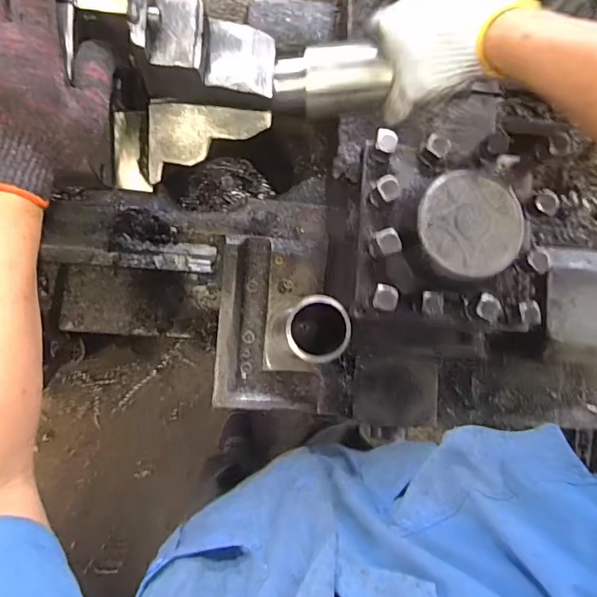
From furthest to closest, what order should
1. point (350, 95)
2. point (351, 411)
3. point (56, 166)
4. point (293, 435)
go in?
point (293, 435)
point (351, 411)
point (350, 95)
point (56, 166)

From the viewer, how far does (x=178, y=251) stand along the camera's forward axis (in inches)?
22.71

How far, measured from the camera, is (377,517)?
0.985 feet

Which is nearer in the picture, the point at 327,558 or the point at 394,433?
the point at 327,558

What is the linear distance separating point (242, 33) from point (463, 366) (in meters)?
0.418

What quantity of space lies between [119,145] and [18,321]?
0.206 m

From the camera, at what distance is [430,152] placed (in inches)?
15.50

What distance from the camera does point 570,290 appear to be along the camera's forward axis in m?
0.496

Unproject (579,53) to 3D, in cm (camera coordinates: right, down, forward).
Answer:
(17.9, -15.6, 31.1)

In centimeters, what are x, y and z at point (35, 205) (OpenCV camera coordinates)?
(-18.4, -6.5, 34.0)

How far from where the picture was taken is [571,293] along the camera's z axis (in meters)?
0.497

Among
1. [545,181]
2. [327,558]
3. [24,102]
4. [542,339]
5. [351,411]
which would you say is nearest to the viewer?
[327,558]

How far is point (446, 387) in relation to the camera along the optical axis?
0.569 metres

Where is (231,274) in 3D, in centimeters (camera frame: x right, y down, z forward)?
(-7.7, -2.8, 56.5)

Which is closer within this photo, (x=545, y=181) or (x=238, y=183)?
(x=545, y=181)

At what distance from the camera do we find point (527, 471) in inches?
11.09

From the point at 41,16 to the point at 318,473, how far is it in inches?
15.01

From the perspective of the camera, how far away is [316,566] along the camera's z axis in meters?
0.256

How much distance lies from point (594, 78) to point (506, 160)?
0.382 feet

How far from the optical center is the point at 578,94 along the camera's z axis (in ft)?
1.072

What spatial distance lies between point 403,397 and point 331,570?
1.022 feet

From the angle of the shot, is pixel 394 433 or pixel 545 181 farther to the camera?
pixel 545 181
